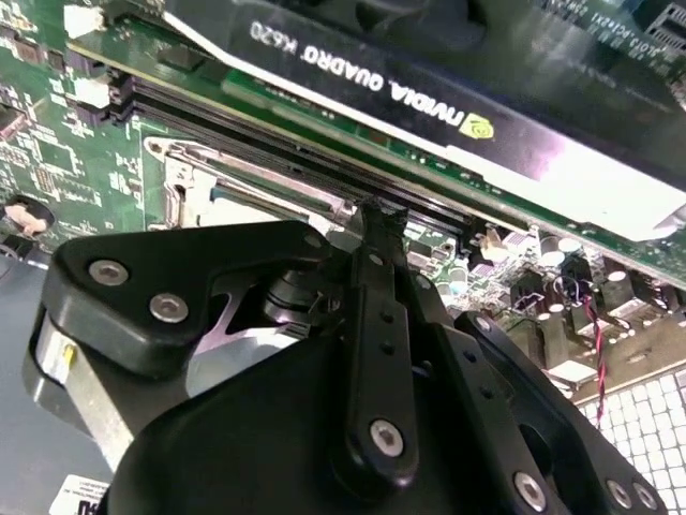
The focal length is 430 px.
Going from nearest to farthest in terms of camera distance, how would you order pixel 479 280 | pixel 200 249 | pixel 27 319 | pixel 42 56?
pixel 200 249 < pixel 42 56 < pixel 479 280 < pixel 27 319

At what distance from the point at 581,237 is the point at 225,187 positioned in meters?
0.137

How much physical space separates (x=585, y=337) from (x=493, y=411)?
135 millimetres

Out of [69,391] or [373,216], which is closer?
[69,391]

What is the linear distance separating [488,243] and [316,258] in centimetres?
7.3

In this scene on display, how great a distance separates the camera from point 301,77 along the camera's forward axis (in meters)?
0.060

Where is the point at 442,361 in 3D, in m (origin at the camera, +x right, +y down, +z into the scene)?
(0.021, 0.022, 0.090)

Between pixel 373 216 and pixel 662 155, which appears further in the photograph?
pixel 373 216

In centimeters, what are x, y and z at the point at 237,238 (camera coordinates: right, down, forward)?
(-2.4, -0.4, 9.8)

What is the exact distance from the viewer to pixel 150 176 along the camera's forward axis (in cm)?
18.2

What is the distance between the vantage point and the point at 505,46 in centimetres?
7.0

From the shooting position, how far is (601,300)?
178 mm

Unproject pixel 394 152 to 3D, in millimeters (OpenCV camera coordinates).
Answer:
(8, -16, 66)

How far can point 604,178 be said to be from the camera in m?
0.064

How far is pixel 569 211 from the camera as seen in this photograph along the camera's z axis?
6.9 centimetres

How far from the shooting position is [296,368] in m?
0.076

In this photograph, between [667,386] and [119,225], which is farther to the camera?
[119,225]

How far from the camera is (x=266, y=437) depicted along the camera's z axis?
62mm

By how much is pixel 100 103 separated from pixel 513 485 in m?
0.149

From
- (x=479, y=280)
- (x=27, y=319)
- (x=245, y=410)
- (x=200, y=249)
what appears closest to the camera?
(x=245, y=410)

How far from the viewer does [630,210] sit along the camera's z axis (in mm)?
67

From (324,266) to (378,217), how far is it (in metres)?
0.044

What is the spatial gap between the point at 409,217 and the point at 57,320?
12.3cm
